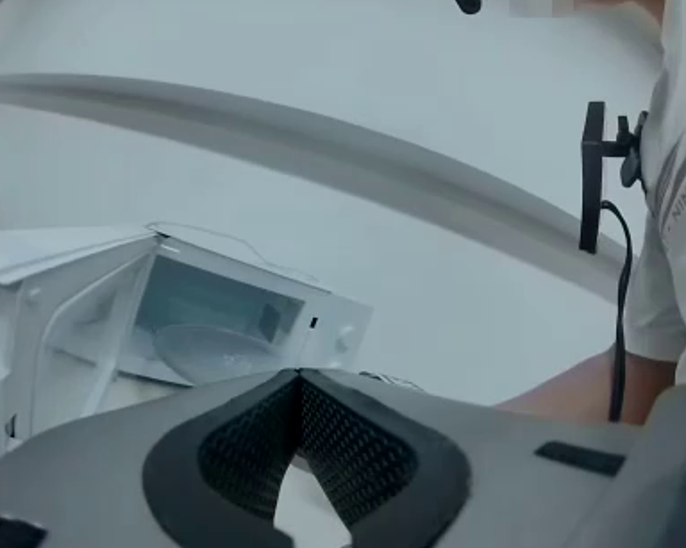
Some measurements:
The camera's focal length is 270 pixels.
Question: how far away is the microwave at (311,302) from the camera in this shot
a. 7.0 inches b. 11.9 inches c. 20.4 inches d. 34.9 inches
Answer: c

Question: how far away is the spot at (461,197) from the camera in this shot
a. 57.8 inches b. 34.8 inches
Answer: b

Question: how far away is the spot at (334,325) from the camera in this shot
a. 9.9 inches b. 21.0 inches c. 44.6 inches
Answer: b

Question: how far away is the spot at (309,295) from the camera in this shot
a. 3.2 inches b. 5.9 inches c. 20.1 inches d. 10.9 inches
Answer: c

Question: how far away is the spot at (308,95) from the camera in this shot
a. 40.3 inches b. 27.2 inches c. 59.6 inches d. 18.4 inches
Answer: b

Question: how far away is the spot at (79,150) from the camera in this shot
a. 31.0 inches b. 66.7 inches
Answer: a

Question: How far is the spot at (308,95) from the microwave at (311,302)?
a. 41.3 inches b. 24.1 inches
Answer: b

